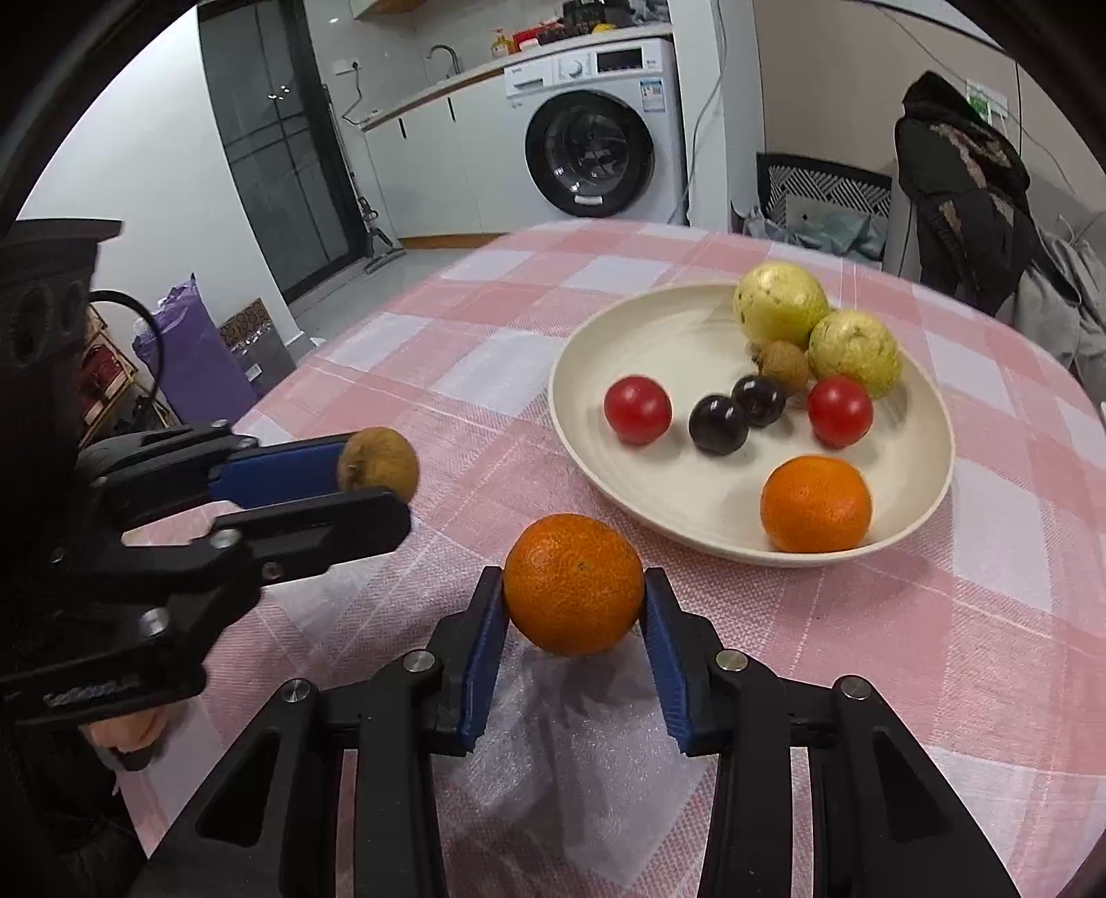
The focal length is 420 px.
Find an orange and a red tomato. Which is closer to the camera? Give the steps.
Orange: at (574, 581), depth ≈ 10.4 cm
Red tomato: at (635, 407), depth ≈ 17.2 cm
Compare the depths: 10.4 < 17.2
Closer to the camera: orange
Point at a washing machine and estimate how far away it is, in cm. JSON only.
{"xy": [596, 126], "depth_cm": 113.3}
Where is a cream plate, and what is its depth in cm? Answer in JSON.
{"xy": [681, 338], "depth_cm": 23.9}
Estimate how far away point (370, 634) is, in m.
0.148
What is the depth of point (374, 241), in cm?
203.4
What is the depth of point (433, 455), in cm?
21.0
